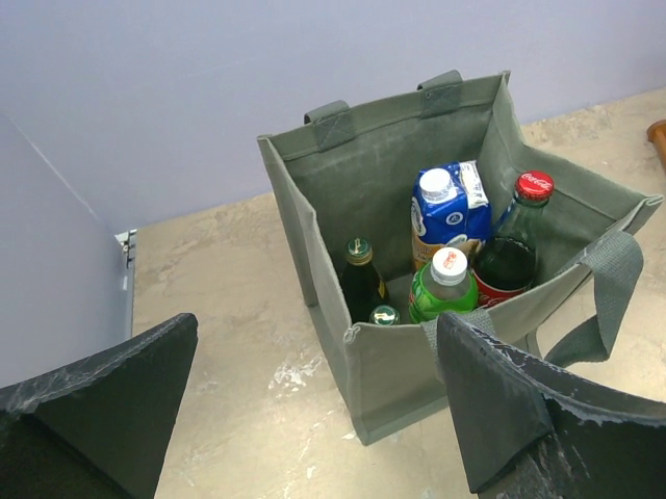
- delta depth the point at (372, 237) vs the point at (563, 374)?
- Approximately 414 mm
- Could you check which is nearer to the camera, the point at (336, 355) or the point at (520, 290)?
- The point at (520, 290)
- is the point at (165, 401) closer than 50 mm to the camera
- No
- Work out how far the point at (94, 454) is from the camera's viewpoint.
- Approximately 85 mm
